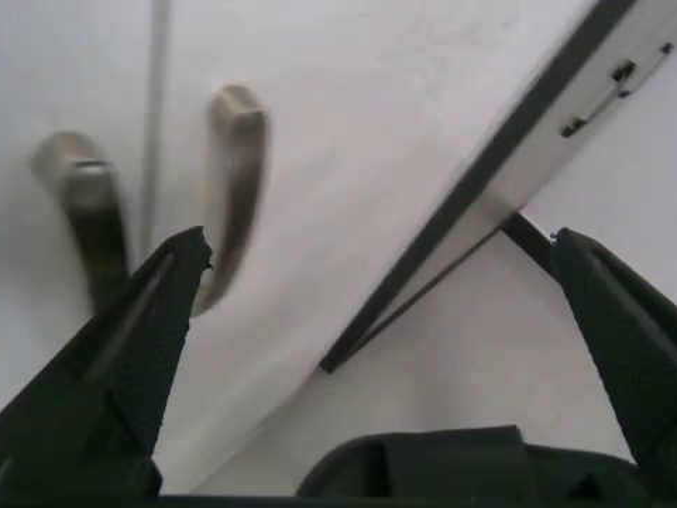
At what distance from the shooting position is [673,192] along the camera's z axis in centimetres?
84.6

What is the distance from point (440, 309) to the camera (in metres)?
0.927

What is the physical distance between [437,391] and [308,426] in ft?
0.832

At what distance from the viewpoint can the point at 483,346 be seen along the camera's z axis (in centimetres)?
91.1

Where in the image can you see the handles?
(232, 184)

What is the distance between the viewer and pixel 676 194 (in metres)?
0.844

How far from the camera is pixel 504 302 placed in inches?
38.97

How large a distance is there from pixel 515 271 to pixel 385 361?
0.426m

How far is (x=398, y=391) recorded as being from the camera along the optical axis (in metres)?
0.808

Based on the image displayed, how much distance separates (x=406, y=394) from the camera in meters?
0.811

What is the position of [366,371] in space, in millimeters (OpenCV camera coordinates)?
(48, 209, 806)

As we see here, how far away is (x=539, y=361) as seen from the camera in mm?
939

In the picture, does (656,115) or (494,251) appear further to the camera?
(494,251)

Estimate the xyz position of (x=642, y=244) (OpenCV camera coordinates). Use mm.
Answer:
(622, -19, 919)

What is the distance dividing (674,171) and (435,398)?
0.612m

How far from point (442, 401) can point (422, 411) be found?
0.046m

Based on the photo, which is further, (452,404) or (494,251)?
(494,251)

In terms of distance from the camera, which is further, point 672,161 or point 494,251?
point 494,251
